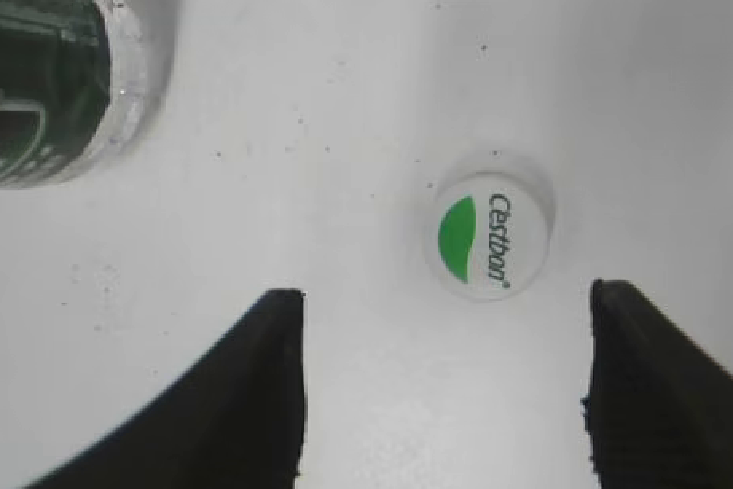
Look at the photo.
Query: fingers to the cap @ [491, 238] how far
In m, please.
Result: That's about 0.068 meters.
